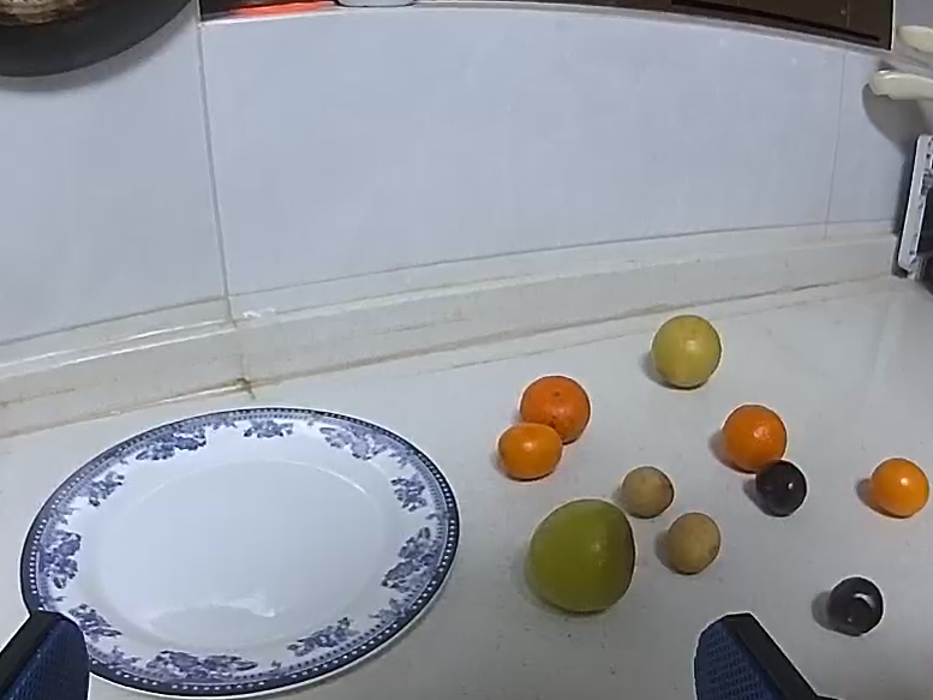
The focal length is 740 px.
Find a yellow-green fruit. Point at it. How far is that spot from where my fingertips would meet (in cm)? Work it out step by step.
Where the fingertips would meet: at (390, 599), depth ≈ 13.1 cm
Yellow-green fruit: at (582, 544), depth ≈ 29.5 cm
Ahead = object depth - fingertip depth = 29.5 - 13.1 = 16.4 cm
Right of the fingertips ≈ 7.9 cm
Down from the fingertips ≈ 2.2 cm
Distance = sqrt(ahead^2 + right^2 + down^2) = sqrt(16.4^2 + 7.9^2 + 2.2^2) = 18.3 cm
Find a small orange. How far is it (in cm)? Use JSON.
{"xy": [556, 402], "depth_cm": 41.7}
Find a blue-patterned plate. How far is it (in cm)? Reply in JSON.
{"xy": [229, 555], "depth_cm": 35.0}
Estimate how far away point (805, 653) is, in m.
0.28
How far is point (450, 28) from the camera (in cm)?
44.7
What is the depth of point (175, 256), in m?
0.47
